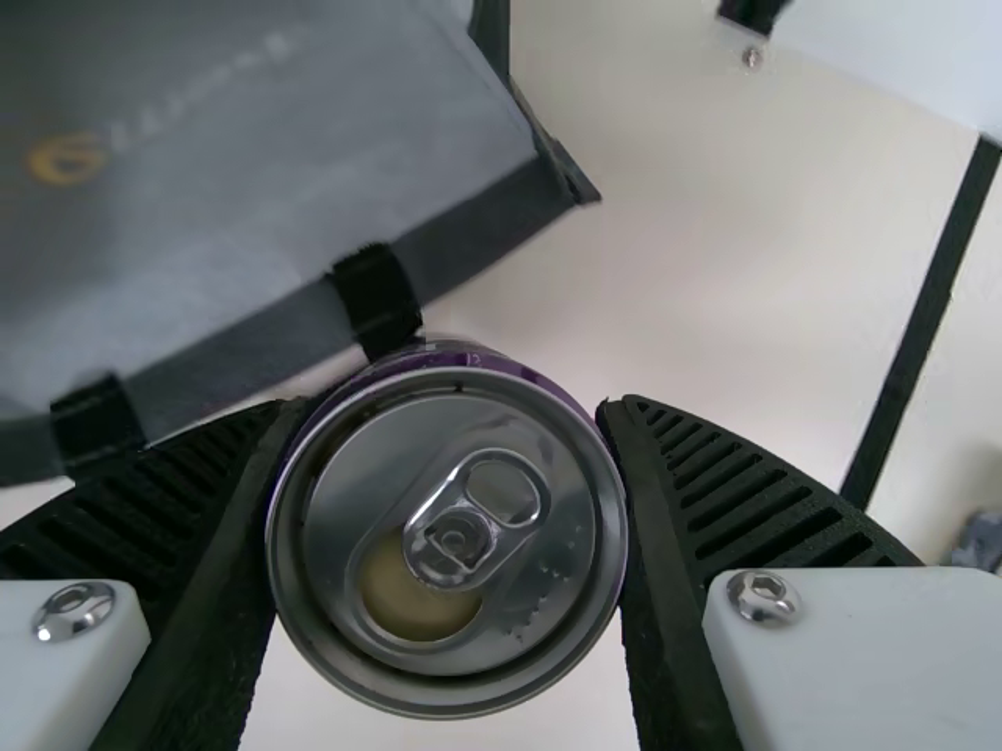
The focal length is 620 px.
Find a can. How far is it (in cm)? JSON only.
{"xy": [446, 532], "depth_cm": 9.3}
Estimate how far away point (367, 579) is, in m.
0.094
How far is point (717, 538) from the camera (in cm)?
8.0
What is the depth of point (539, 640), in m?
0.096
